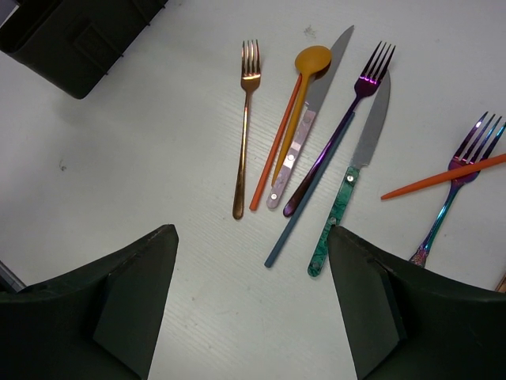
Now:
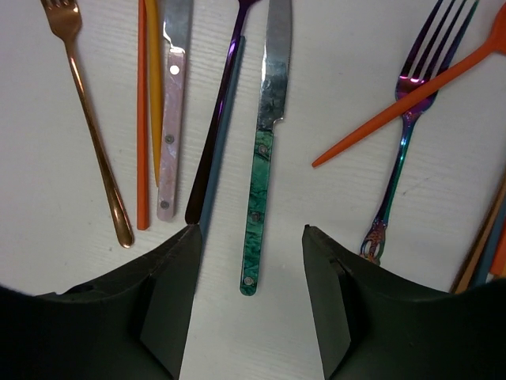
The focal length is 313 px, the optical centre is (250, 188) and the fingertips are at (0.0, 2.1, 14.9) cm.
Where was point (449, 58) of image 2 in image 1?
[489, 152]
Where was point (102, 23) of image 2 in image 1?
[271, 88]
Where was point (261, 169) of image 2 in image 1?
[345, 190]
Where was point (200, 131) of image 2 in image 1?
[311, 158]
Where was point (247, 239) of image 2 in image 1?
[323, 234]
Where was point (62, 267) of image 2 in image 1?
[186, 221]
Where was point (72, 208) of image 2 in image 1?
[209, 185]
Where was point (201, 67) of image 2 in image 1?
[322, 124]
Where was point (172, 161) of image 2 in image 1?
[288, 171]
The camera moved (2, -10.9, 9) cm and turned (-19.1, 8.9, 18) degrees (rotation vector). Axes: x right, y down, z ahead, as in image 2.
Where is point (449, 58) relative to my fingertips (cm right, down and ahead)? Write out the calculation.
Same point in image 1: (489, 152)
Lens distortion: small
With the camera's turn undone = (489, 152) rotated by (19.1, -8.9, -18) degrees = (407, -22)
Shift in y = -22 - 58 = -80 px
Pixels from centre = -22 - 188 = -210 px
Depth = (focal length · move down - pixels from centre · move ahead) / shift = (313 · (-10.9) - (-210) · 9) / (-80) = (-3411.7 - (-1890)) / (-80) = -1521.7 / (-80) = 19.0 cm
Right of the camera ≈ 12.3 cm
Down from the camera ≈ -8.0 cm
Offset = (right, down, depth) - fingertips = (12.3, -8.0, 19.0) - (0.0, 2.1, 14.9) = (12.3, -10.1, 4.1) cm
Between the fingers? no
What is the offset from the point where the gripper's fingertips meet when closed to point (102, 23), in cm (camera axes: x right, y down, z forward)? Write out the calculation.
Same point in image 1: (271, 88)
Lens distortion: small
With the camera's turn undone = (271, 88) rotated by (19.1, -8.9, -18) degrees = (165, -40)
Shift in x = 165 - 102 = 63 px
Pixels from centre = 165 - 250 = -85 px
Depth = (focal length · move right - pixels from centre · move ahead) / shift = (313 · 2 - (-85) · 9) / 63 = (626 - (-765)) / 63 = 1391 / 63 = 22.1 cm
Right of the camera ≈ -10.6 cm
Down from the camera ≈ -11.9 cm
Offset = (right, down, depth) - fingertips = (-10.6, -11.9, 22.1) - (0.0, 2.1, 14.9) = (-10.6, -14.0, 7.2) cm
Between the fingers? no
